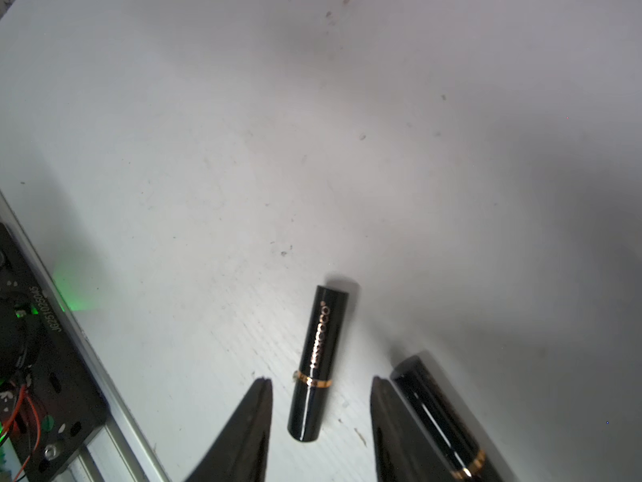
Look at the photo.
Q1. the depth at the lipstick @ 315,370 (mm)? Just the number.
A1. 151

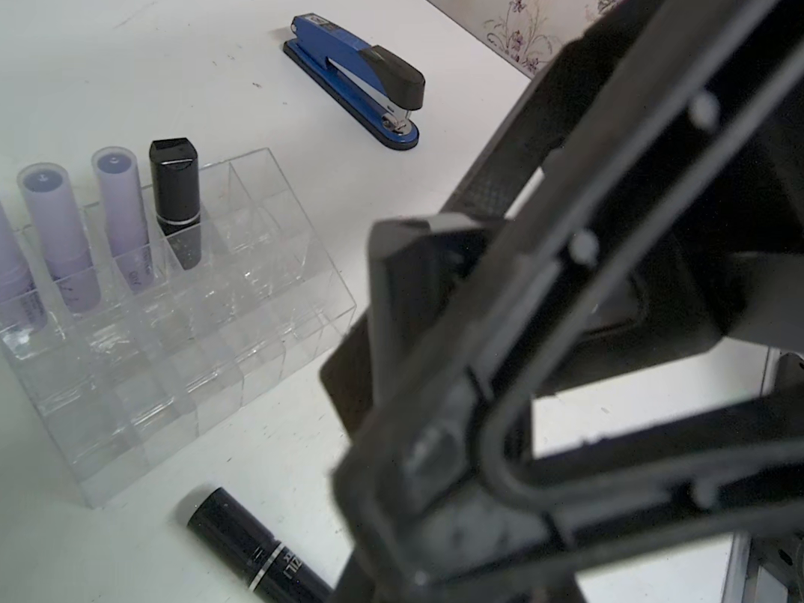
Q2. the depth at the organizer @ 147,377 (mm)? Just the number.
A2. 267

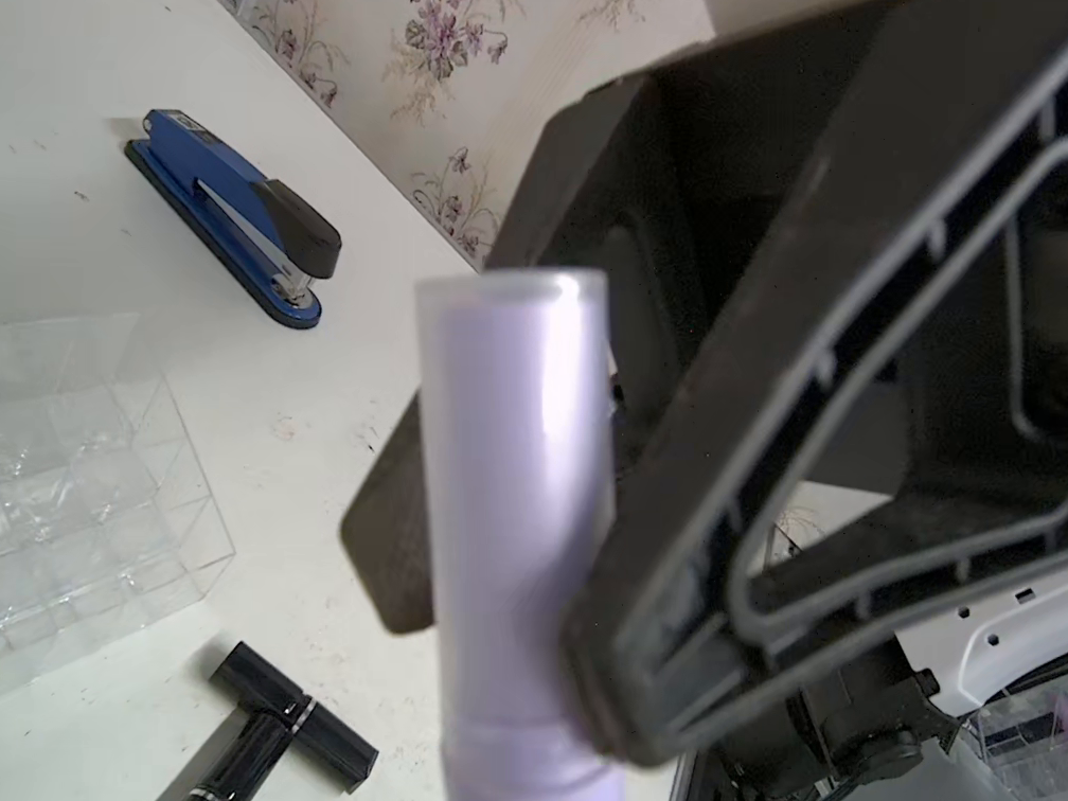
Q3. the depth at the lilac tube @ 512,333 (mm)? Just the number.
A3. 55

